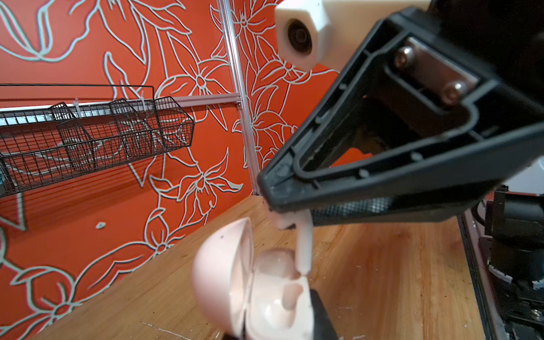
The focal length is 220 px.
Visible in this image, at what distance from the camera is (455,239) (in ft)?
1.551

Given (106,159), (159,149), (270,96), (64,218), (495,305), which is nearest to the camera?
(495,305)

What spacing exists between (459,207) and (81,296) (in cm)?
71.1

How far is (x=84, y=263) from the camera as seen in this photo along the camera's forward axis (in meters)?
0.522

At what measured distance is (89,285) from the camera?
52.8 centimetres

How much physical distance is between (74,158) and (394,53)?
614 millimetres

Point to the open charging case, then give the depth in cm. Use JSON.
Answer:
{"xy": [273, 314], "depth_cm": 6.9}

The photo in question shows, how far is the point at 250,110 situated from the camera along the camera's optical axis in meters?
0.977

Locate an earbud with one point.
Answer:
(304, 248)

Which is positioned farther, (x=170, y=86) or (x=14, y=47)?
(x=170, y=86)

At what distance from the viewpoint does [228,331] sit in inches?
2.65

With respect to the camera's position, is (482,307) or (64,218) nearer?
(482,307)

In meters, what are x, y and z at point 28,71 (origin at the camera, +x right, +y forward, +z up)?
(-0.461, 0.438, 0.174)

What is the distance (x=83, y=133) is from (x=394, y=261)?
711 mm

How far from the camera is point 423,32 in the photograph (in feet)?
0.313

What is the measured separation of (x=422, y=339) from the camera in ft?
0.978

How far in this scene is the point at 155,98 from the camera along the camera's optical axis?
0.662 meters

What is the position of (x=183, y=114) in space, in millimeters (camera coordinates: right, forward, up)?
(-283, 729, 167)

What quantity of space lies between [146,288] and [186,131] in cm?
38.1
